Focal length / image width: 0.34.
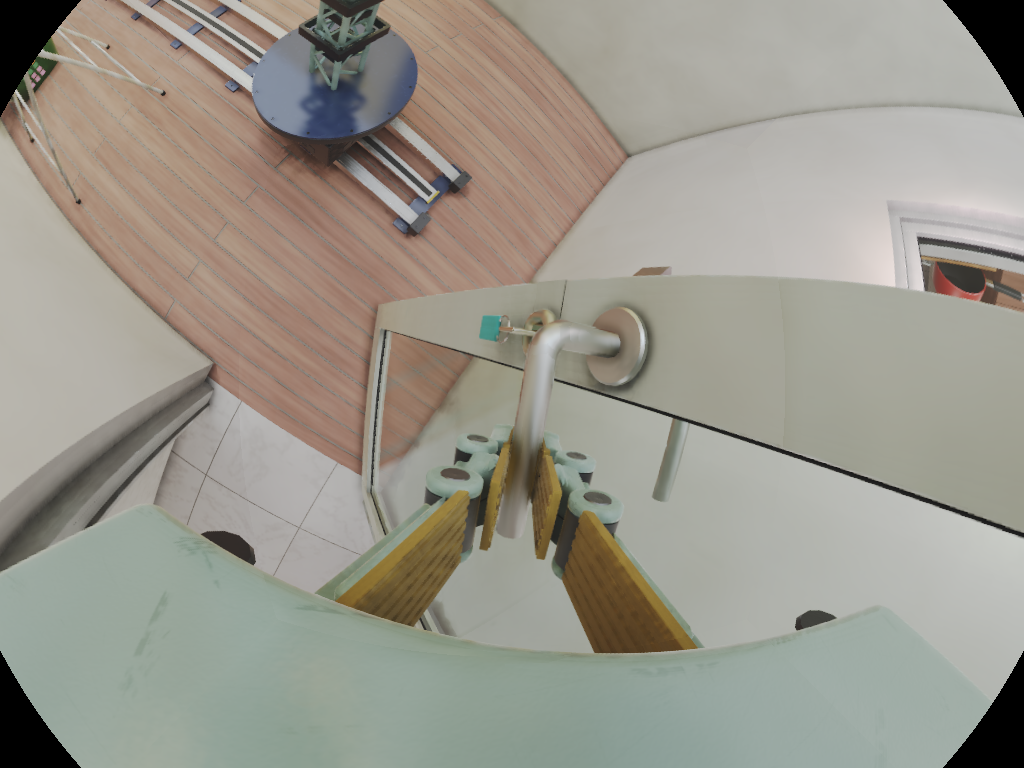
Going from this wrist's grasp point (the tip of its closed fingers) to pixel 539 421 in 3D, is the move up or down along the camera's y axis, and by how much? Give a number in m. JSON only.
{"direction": "up", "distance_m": 0.027}

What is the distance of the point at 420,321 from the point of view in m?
0.583

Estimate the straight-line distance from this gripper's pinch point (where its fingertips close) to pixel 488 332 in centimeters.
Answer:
13.7

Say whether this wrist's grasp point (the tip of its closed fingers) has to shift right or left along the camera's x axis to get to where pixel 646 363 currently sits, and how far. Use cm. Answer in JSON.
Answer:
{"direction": "right", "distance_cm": 7.0}

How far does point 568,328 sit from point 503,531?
0.380 feet

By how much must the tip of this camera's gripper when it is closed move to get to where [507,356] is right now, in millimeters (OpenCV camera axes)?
(-10, -71, 122)

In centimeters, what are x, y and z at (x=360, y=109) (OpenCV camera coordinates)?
(-41.0, -74.3, 67.2)

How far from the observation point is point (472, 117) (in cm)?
106.5

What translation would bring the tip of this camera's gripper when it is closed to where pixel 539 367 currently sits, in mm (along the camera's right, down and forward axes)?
(8, -54, -24)

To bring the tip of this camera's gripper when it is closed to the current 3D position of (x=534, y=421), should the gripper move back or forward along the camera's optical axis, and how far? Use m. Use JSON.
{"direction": "back", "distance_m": 0.021}

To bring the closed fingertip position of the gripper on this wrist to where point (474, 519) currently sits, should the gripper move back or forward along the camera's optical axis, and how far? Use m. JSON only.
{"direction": "back", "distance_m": 0.076}

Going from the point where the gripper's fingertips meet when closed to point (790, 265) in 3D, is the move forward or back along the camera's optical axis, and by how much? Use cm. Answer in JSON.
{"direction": "forward", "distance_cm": 32.7}

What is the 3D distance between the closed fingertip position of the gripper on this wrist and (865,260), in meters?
0.745

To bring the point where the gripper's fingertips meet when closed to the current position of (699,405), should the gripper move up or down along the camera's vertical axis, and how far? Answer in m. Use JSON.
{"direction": "up", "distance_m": 0.035}

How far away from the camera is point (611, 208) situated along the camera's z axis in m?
1.236

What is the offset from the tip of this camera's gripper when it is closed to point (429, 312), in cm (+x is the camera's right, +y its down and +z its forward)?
(-13.9, -16.1, 34.7)

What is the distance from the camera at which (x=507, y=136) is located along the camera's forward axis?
115.3 centimetres

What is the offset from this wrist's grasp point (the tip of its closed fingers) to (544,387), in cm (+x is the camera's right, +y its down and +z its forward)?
(1.0, -4.4, -2.3)

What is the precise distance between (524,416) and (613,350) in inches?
2.57
